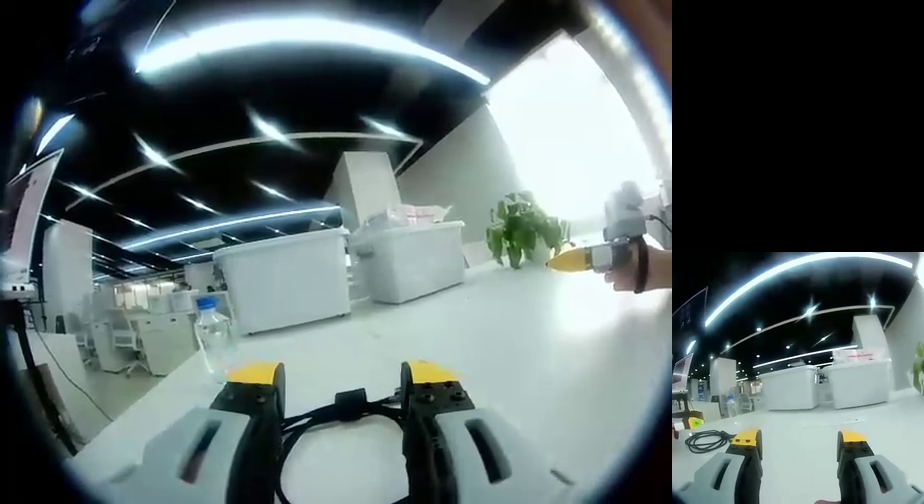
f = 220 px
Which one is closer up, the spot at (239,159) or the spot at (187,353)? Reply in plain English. The spot at (187,353) is the nearer one.
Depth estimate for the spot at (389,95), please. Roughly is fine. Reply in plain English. Roughly 2.1 metres.
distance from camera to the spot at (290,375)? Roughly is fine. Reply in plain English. It's roughly 0.3 metres from the lens.
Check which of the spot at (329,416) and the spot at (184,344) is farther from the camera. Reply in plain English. The spot at (184,344) is the farther one.
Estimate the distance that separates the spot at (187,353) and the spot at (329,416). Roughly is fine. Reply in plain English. Just about 2.6 metres.
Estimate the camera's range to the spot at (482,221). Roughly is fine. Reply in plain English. About 2.5 metres from the camera.
